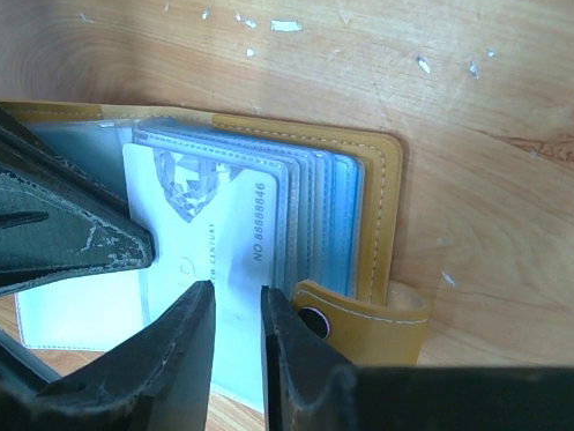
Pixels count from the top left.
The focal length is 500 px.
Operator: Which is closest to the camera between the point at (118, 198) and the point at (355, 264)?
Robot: the point at (355, 264)
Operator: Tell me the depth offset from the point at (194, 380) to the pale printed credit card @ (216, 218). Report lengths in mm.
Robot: 41mm
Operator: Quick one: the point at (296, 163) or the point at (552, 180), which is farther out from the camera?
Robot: the point at (296, 163)
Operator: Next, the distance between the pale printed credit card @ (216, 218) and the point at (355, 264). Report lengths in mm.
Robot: 43mm
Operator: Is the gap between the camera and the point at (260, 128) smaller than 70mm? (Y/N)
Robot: N
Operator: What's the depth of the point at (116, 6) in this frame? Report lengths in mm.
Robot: 159mm
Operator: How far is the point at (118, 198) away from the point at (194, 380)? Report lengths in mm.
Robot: 80mm
